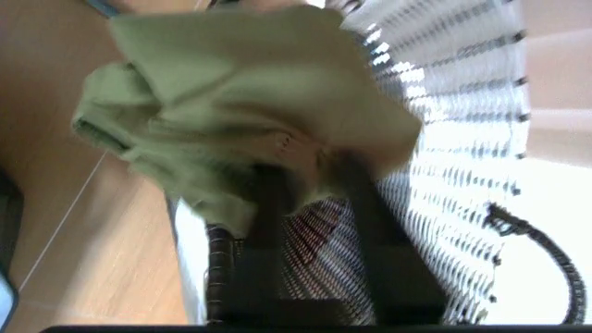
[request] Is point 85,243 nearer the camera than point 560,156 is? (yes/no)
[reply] yes
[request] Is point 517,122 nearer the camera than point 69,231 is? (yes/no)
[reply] yes
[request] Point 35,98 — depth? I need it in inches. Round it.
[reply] approximately 19 inches
